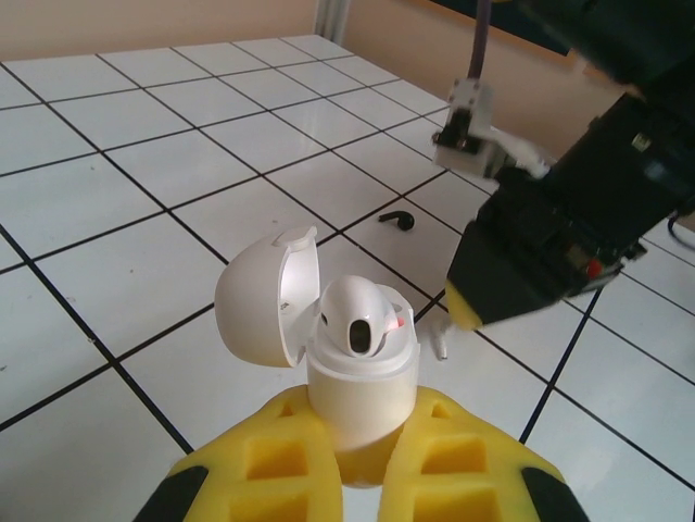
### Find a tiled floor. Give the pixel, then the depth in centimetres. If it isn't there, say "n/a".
(130, 207), 33 cm

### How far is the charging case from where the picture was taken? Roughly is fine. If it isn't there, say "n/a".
~7 cm

